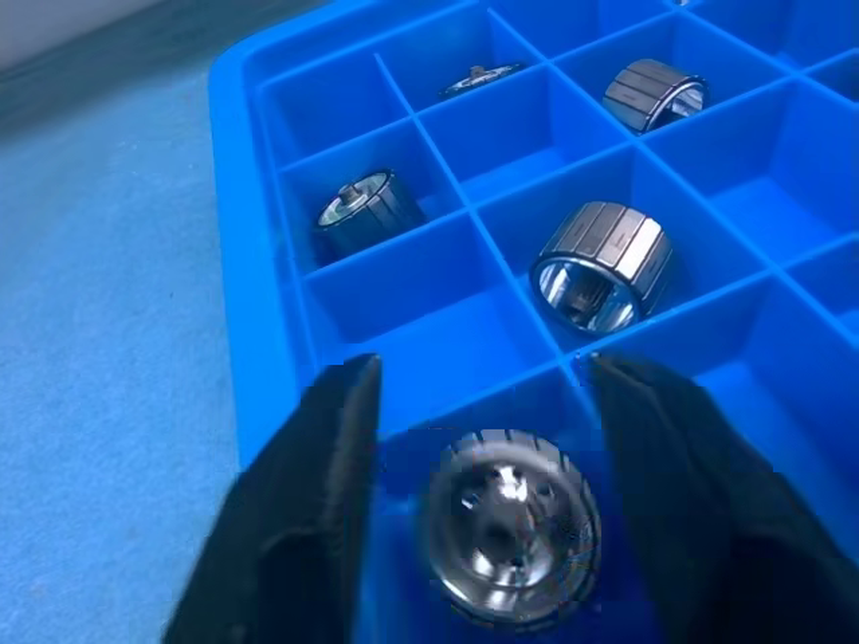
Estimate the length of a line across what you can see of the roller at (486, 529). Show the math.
True size ≈ 3.7 cm
Opposite edges: (419, 529), (600, 529)
Size in pixels = 600 - 419 = 181 px
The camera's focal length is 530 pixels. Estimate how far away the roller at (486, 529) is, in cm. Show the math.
Distance = focal length · true size / size in pixels = 530 · 3.7 / 181 = 10.8 cm
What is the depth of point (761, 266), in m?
0.12
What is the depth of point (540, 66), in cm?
18.3
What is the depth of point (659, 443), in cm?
7.4
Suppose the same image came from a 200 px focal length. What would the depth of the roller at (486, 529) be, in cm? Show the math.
Distance = focal length · true size / size in pixels = 200 · 3.7 / 181 = 4.1 cm
